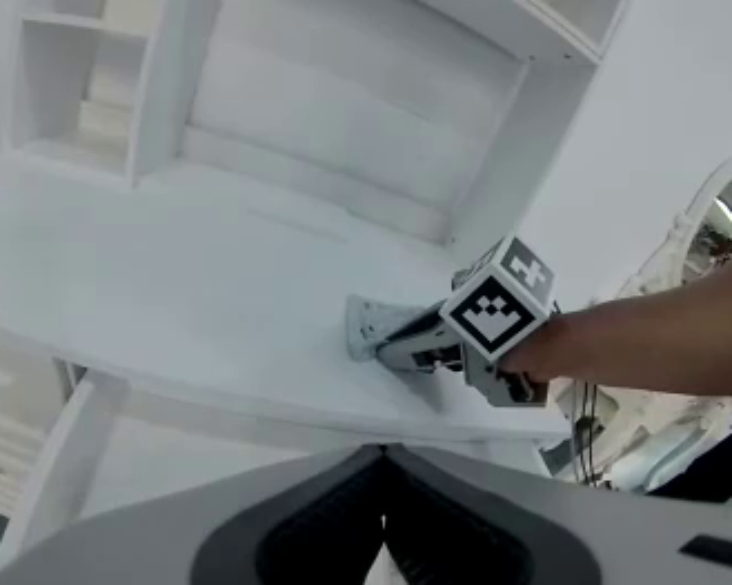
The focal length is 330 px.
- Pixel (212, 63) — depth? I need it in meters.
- That's 0.601 meters.
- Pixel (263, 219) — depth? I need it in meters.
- That's 0.579 meters.
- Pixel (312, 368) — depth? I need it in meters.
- That's 0.340 meters.
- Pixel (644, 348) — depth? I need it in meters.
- That's 0.218 meters.
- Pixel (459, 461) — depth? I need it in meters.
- That's 0.096 meters.
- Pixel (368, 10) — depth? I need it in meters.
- That's 0.575 meters.
